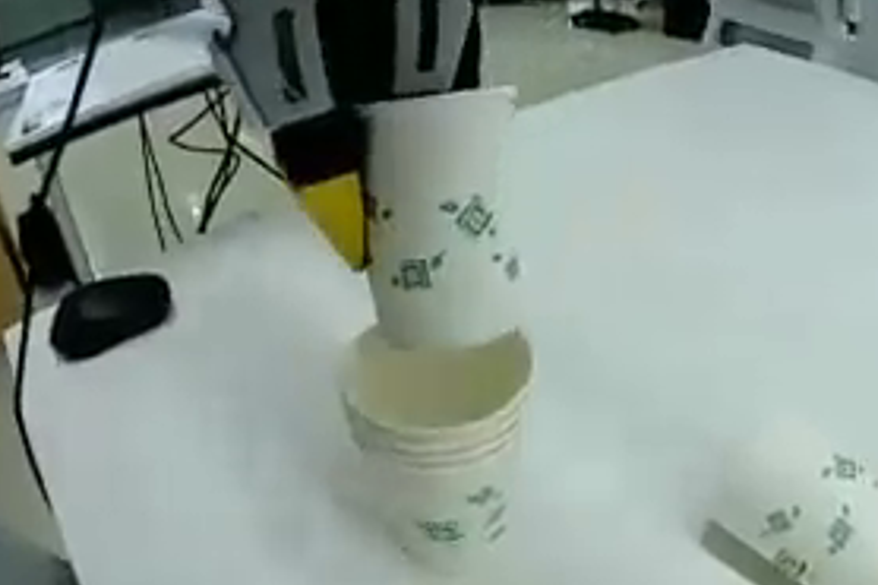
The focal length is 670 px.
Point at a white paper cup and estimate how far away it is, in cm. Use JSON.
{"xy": [446, 257], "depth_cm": 21.6}
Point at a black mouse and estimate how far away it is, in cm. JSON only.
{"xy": [108, 311], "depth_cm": 44.6}
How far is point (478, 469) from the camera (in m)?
0.238
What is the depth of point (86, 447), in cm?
36.3
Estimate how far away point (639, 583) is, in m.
0.265
